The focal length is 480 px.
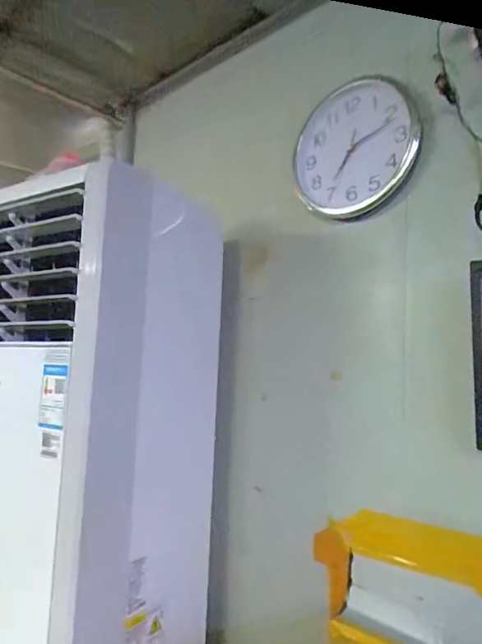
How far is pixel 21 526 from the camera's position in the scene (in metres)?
1.227

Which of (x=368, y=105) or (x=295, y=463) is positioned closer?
(x=368, y=105)

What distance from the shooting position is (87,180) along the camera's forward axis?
31.70 inches

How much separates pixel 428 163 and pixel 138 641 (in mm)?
1004

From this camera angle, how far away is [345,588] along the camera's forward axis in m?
0.914

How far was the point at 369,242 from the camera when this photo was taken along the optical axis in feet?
3.239

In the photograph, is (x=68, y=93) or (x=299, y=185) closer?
(x=299, y=185)

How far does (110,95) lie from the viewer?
127.3 cm

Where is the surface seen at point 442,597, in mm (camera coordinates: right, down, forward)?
(340, 463, 809)

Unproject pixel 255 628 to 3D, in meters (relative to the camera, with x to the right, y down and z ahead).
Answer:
(0.029, 0.615, 0.964)

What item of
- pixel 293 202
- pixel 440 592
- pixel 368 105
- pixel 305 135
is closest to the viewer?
pixel 440 592

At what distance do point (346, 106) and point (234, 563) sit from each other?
3.209ft

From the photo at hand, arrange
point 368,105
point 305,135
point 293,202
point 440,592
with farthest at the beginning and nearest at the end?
point 293,202 → point 305,135 → point 368,105 → point 440,592

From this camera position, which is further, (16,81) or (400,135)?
(16,81)

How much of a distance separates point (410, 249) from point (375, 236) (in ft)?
0.265

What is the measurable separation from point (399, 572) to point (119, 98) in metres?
1.274

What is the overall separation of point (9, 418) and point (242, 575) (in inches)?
24.11

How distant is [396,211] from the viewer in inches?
36.06

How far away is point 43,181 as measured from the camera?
88.8 centimetres

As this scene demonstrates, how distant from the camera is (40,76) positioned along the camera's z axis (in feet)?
3.676

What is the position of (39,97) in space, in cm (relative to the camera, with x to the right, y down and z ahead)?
(-53.4, -59.2, 127.0)

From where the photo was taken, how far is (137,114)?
131.2 centimetres

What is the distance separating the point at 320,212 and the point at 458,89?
32.5 cm
